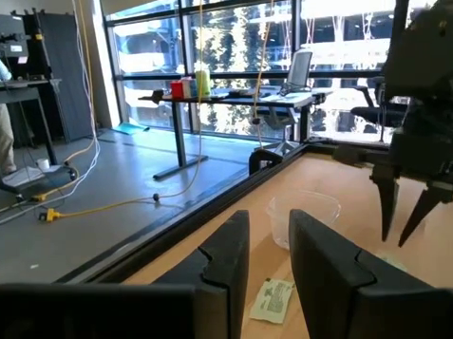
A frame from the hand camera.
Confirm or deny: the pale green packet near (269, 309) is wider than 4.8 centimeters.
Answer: no
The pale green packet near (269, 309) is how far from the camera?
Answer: 0.312 meters
